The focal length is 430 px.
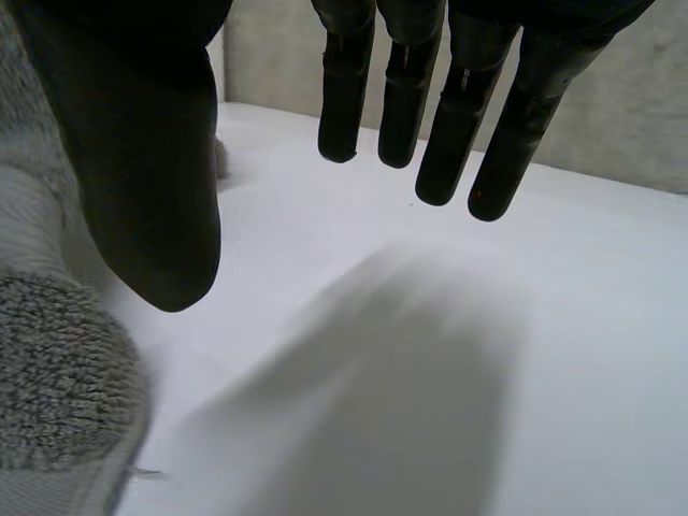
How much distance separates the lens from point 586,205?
45.2 centimetres

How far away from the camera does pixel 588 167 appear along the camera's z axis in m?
0.553

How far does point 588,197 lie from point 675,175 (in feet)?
0.451

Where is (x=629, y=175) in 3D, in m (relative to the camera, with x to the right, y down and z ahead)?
(0.367, -0.100, 0.532)

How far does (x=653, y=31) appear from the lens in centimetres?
47.4

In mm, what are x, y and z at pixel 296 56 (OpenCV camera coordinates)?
(-76, -340, 725)

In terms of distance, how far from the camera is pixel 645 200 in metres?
0.476

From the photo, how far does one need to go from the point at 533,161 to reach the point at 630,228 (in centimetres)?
20.2

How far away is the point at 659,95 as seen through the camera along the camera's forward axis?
49.0 centimetres

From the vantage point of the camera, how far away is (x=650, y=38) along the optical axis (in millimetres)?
477

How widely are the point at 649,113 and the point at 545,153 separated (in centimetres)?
12.0

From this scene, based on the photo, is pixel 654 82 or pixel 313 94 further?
pixel 313 94

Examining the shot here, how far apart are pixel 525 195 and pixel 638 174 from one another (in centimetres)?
18.5

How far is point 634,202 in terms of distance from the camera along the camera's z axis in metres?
0.468

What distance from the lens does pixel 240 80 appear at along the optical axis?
0.805m

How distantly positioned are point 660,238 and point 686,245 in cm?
2.1

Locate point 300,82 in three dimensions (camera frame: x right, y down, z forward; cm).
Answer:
(-6.9, -30.1, 73.8)

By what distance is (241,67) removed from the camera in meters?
0.794

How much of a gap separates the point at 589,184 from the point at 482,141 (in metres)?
0.160
